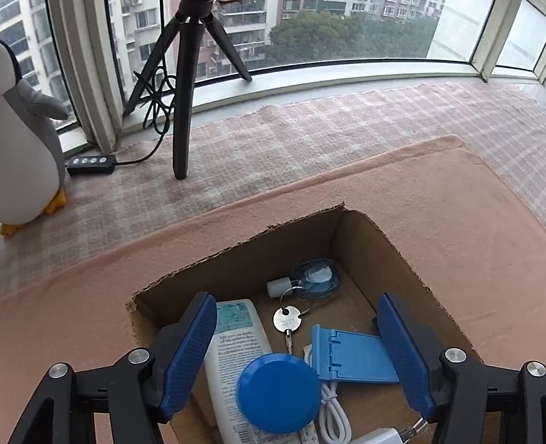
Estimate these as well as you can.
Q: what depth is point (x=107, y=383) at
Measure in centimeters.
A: 6.6
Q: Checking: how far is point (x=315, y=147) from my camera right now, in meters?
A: 0.343
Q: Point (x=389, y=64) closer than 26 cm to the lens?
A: No
